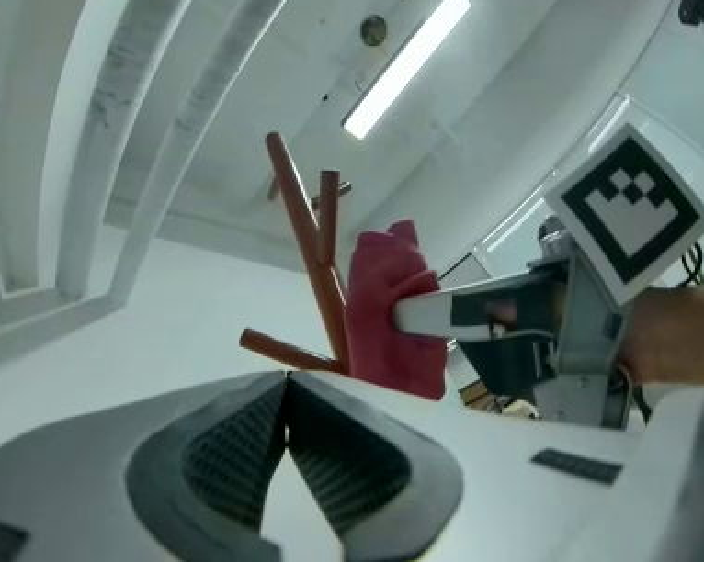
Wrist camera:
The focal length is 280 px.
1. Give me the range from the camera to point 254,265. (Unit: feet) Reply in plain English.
I'd estimate 6.0 ft.
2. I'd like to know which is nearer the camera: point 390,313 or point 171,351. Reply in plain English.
Point 390,313 is nearer.
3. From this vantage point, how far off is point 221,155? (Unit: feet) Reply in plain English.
Its depth is about 6.1 ft.
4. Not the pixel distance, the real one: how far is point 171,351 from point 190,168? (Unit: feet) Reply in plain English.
5.1 ft
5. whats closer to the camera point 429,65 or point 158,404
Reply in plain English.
Point 158,404.
